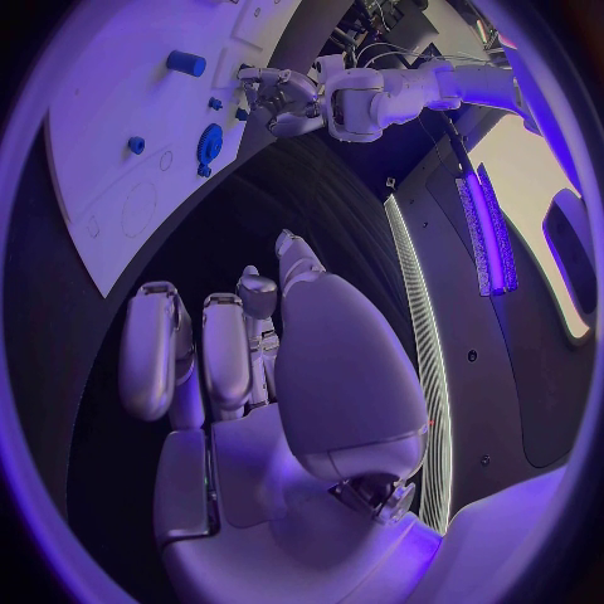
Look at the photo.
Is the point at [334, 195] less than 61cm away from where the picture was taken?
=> No.
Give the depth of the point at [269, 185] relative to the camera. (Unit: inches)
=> Approximately 34.6in.
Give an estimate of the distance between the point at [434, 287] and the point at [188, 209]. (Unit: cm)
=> Just about 195.6cm.
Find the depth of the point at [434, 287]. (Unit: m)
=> Roughly 1.390m from the viewpoint.
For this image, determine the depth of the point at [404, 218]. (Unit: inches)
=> Roughly 87.3in from the viewpoint.
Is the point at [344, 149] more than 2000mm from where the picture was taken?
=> Yes.
